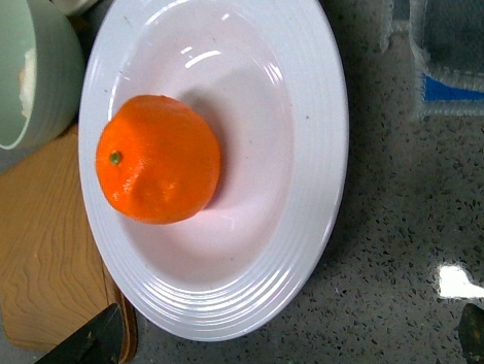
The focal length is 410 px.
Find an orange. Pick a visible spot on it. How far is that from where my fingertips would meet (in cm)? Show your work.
Where the fingertips would meet: at (280, 314), depth: about 10.0 cm
Orange: at (158, 158), depth: about 21.5 cm
Ahead = object depth - fingertip depth = 21.5 - 10.0 = 11.5 cm
Right of the fingertips: about -5.5 cm
Down from the fingertips: about -5.6 cm
Total distance = sqrt(ahead^2 + right^2 + down^2) = sqrt(11.5^2 + (-5.5)^2 + (-5.6)^2) = 13.9 cm
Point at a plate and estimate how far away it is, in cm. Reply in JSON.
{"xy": [233, 42], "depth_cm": 22.9}
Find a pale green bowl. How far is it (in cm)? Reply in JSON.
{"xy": [45, 26], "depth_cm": 30.7}
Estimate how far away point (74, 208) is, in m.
0.370
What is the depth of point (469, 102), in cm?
15.7
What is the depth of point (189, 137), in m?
0.223
